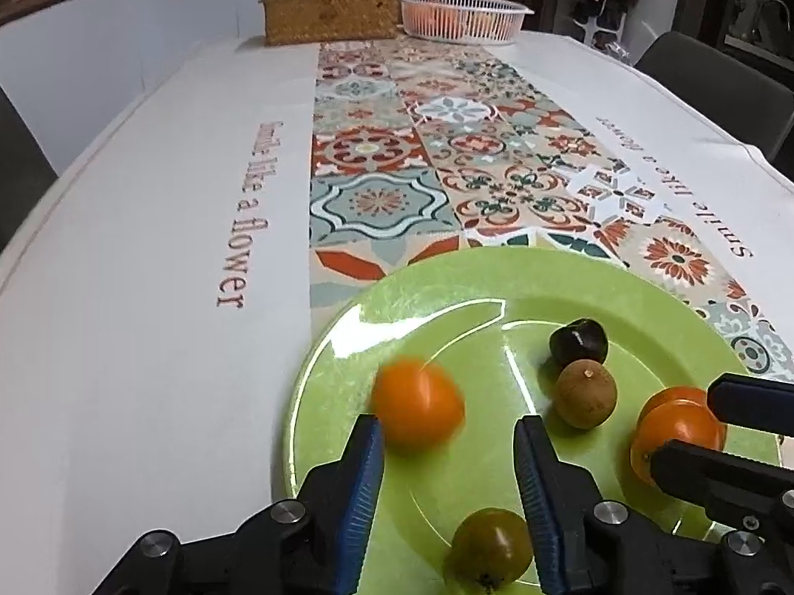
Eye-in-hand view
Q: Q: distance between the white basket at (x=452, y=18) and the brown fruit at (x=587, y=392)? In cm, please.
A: Straight line: 79.4 cm.
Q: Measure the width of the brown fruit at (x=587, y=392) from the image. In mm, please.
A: That'd be about 27 mm.
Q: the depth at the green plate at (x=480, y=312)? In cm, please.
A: About 22.9 cm.
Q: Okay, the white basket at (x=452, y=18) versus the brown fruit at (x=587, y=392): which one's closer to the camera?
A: The brown fruit is closer.
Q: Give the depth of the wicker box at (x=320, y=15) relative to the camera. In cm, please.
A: 68.5 cm from the camera.
